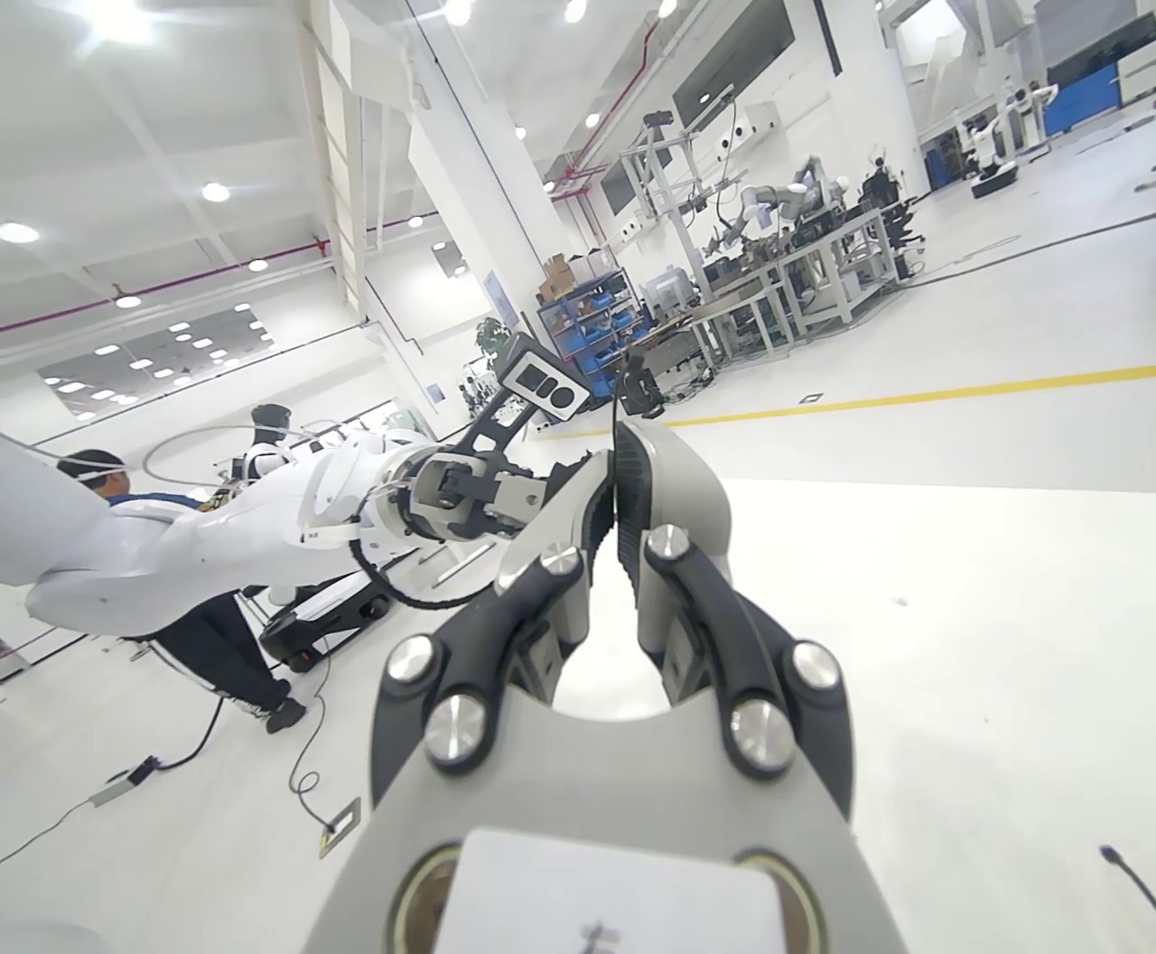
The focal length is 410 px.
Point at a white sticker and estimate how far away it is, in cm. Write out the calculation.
Location: (524, 893)
Opposite edges: (451, 891), (776, 891)
Size in the image = 776 - 451 = 325 px
Actual size ≈ 3.5 cm
Depth = focal length · actual size / size in the image = 410 · 3.5 / 325 = 4.4 cm
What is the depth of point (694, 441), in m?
2.902
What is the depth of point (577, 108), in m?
5.468
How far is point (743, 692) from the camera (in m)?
0.062
